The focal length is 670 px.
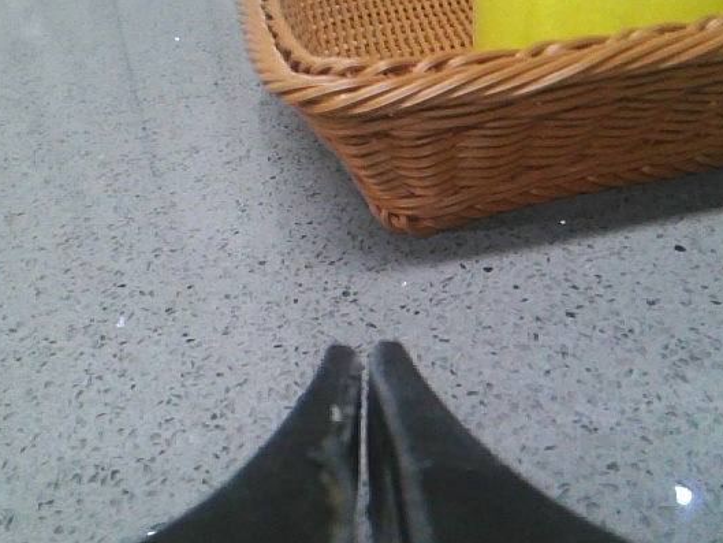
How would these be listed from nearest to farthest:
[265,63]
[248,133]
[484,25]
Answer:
[265,63] → [484,25] → [248,133]

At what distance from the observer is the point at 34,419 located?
0.591 feet

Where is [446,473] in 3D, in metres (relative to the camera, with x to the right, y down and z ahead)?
(0.009, 0.021, 0.073)

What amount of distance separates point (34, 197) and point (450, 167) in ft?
0.580

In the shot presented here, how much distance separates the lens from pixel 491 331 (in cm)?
18.9

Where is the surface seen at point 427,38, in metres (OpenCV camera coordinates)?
(0.034, -0.121, 0.347)

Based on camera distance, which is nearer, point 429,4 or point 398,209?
point 398,209

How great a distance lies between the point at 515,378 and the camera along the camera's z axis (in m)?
0.175

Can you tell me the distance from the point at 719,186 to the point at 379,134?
12.9 centimetres

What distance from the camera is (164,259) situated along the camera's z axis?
23.1cm

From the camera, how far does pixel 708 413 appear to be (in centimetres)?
16.2

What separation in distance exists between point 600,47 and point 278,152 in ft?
0.493

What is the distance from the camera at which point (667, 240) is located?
213 mm

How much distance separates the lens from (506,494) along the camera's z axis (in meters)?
0.068

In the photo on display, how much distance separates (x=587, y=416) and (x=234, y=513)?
12.0 centimetres

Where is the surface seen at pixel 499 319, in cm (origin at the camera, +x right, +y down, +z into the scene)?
(3.9, 1.3, 19.2)

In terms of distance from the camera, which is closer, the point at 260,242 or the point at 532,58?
the point at 532,58

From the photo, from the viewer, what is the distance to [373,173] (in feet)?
0.658

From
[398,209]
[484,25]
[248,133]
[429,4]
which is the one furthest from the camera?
[429,4]

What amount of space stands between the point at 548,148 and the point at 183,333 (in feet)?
0.397

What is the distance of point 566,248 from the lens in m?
0.214

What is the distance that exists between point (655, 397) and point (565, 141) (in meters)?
0.076

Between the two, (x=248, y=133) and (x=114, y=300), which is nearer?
(x=114, y=300)
